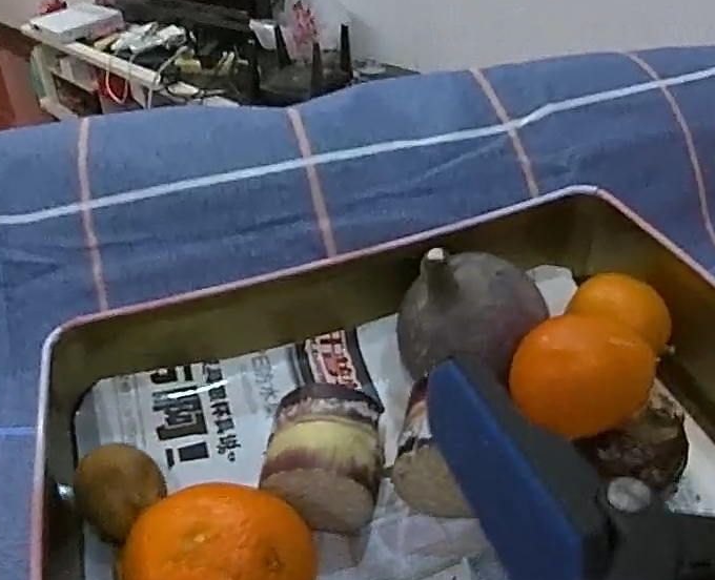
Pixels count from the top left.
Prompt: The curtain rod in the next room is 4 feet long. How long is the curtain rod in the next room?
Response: 4 feet long

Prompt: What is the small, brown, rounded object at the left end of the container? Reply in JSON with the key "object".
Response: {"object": "kiwi"}

Prompt: What distance is the kiwi @ (116, 487) from the camera at? Roughly is fine.
Response: around 16 cm

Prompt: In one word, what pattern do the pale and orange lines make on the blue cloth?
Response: Checked

Prompt: What distance is the surface at (188, 266) from the camera at? Roughly is fine.
Response: around 24 cm

Prompt: The purple round fruit @ (468, 327) closer than 8 cm to the lens? (yes/no)
Response: no

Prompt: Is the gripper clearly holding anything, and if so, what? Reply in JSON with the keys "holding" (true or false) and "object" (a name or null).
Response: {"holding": false, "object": null}

Prompt: How far off is the surface at (147, 174) from the kiwi @ (116, 487)? Roughly is fine.
Response: around 13 cm

